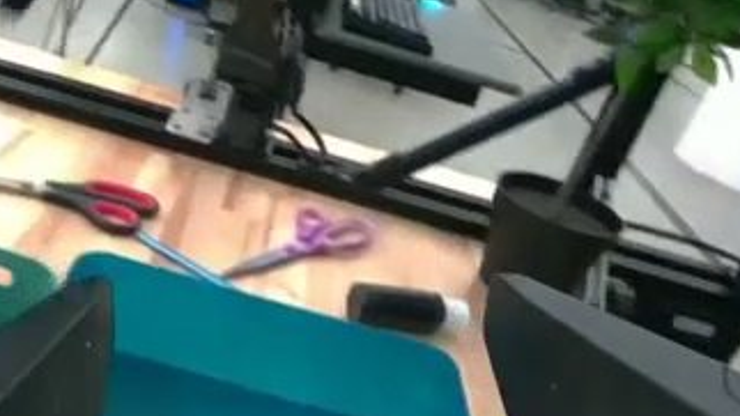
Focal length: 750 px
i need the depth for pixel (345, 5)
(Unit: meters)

Roughly 1.250 m

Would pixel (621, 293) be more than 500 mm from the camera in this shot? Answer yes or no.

Yes

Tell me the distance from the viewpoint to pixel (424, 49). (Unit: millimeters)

Roughly 1257 mm

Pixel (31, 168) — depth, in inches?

Roughly 25.5 in

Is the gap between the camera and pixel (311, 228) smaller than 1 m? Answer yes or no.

Yes

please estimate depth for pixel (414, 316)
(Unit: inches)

Roughly 24.7 in

